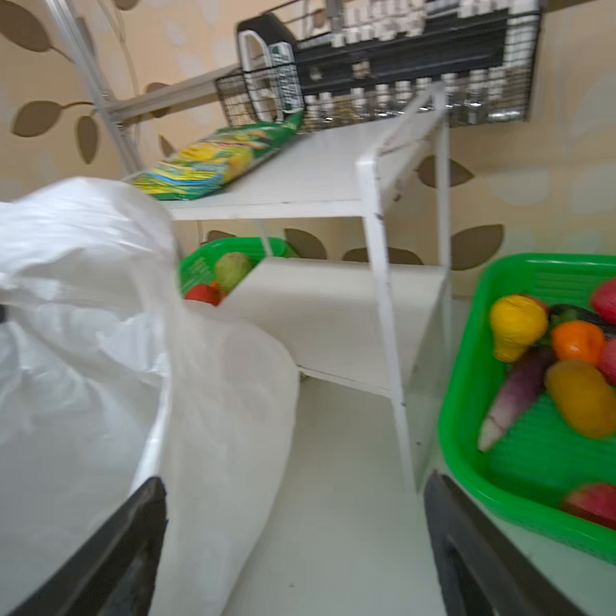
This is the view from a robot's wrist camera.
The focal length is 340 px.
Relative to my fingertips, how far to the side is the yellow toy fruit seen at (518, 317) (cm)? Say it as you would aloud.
right by twenty-eight centimetres
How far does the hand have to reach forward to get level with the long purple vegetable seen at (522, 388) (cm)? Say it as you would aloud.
twenty-six centimetres
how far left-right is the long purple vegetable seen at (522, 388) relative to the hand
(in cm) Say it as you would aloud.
right by twenty-eight centimetres
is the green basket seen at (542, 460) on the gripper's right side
yes
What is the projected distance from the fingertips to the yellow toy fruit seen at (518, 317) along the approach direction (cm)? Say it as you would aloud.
thirty-one centimetres
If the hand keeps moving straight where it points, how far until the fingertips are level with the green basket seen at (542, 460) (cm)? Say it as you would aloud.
twenty centimetres
